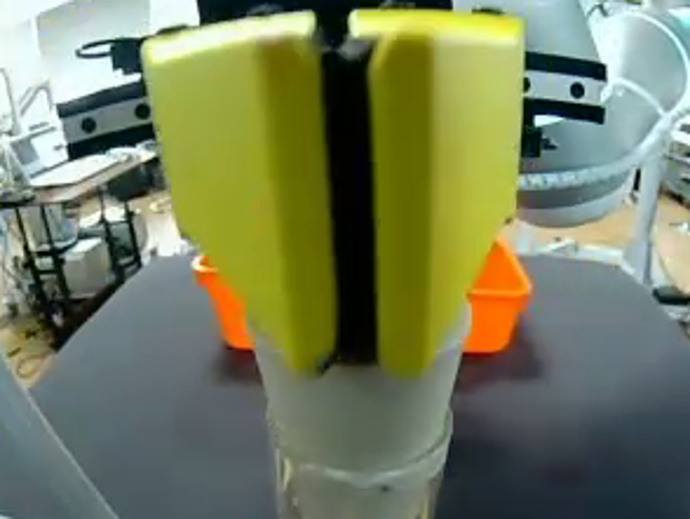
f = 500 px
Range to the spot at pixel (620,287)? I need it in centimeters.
57.6

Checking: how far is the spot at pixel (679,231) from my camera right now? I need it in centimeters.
348.3

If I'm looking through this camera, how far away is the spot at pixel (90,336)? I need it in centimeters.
50.1

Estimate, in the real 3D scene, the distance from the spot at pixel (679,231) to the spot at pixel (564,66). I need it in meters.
4.317

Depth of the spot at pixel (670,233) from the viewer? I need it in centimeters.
339.7

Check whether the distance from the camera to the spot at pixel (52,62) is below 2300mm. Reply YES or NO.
NO

